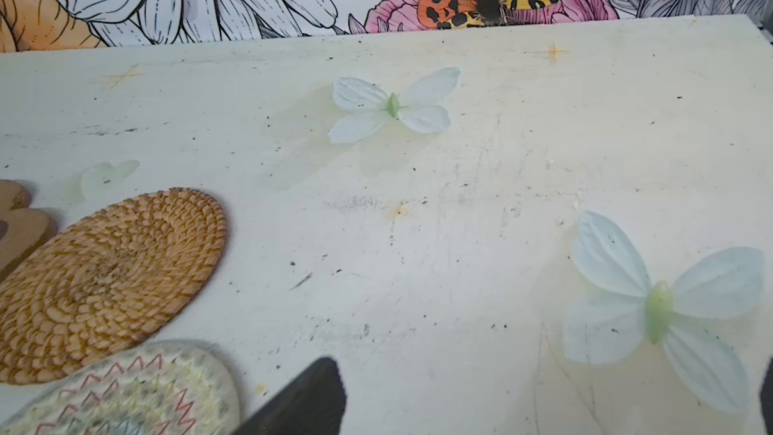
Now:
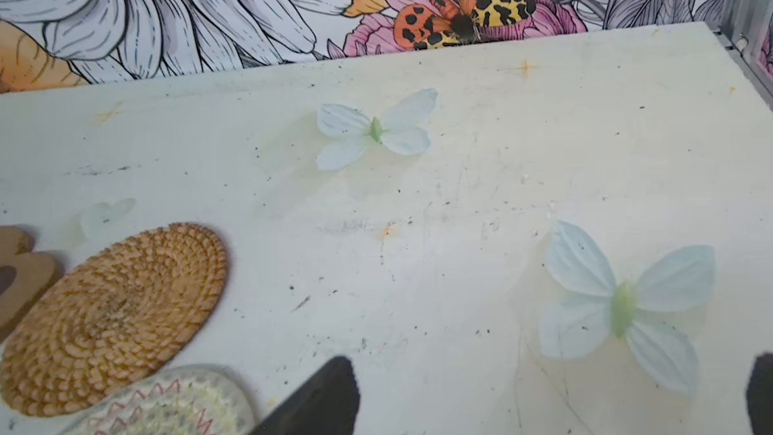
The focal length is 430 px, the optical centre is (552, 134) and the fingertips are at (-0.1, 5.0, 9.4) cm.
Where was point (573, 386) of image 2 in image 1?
[601, 396]
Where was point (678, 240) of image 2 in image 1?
[721, 240]
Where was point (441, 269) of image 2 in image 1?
[456, 255]
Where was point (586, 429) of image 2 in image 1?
out of view
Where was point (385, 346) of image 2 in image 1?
[389, 334]
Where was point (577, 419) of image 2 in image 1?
[604, 434]
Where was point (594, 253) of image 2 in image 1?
[626, 248]
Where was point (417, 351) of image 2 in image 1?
[425, 343]
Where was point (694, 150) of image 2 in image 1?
[738, 145]
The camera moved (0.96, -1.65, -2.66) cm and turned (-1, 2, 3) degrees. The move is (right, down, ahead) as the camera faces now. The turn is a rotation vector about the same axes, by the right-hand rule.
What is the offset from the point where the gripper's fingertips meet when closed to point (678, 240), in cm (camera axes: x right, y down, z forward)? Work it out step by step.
In image 1: (721, 240)
Lens distortion: small
With the camera's turn undone = (721, 240) rotated by (1, -2, -3) degrees = (708, 222)
Shift in x = 708 - 678 = 30 px
Pixels from centre = 708 - 552 = 156 px
Depth = (focal length · move right - pixels from centre · move ahead) / shift = (430 · 0.96 - 156 · (-2.66)) / 30 = (412.8 - (-414.96)) / 30 = 827.76 / 30 = 27.6 cm
Right of the camera ≈ 8.0 cm
Down from the camera ≈ 6.3 cm
From the fingertips = (right, down, depth) - fingertips = (8.0, 6.3, 27.6) - (-0.1, 5.0, 9.4) = (8.1, 1.3, 18.2) cm
Between the fingers? no
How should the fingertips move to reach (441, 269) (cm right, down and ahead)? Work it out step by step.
In image 1: (456, 255)
Lens distortion: small, but non-square pixels can throw off triangulation
Depth ≈ 26.6 cm
Right of the camera ≈ -6.9 cm
Down from the camera ≈ 7.8 cm
From the fingertips = (right, down, depth) - fingertips = (-6.9, 7.8, 26.6) - (-0.1, 5.0, 9.4) = (-6.8, 2.8, 17.2) cm
Between the fingers? no
